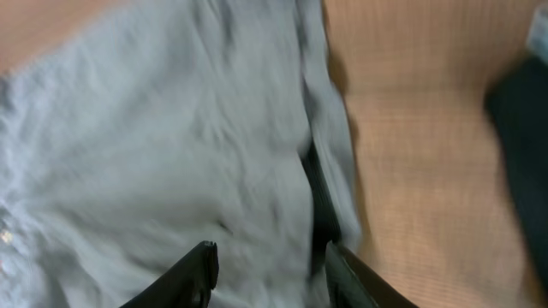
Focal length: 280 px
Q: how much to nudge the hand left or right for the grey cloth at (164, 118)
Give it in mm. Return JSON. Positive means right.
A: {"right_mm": -101}
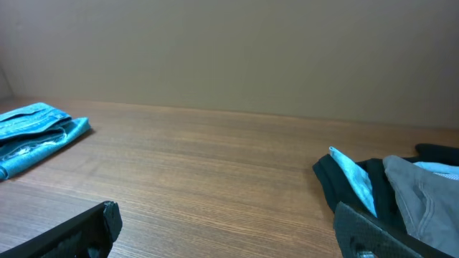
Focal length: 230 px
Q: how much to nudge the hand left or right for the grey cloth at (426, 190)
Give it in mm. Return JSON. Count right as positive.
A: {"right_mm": 274}
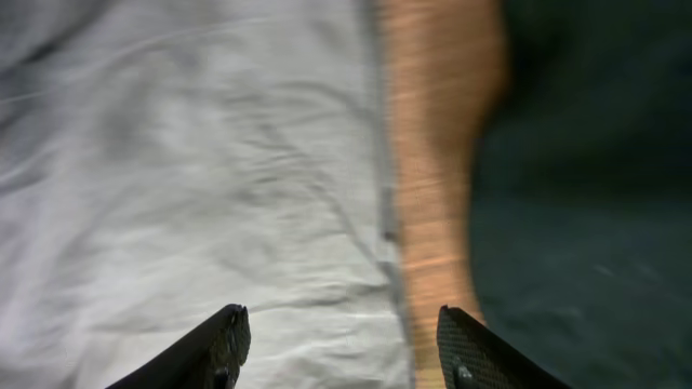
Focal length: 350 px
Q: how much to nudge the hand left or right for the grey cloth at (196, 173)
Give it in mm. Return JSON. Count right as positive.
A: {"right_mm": -71}
